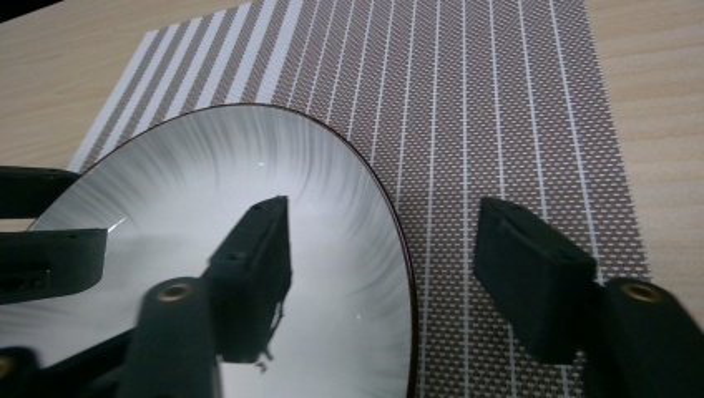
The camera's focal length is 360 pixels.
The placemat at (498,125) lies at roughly fourteen centimetres from the camera.
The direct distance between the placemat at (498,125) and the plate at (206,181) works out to thirteen centimetres.
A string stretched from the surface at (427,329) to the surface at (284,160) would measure nine centimetres.
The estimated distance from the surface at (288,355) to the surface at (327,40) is seventeen centimetres.
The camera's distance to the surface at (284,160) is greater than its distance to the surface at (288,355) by two centimetres.
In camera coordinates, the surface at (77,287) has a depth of thirteen centimetres.
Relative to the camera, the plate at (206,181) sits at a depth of seventeen centimetres.
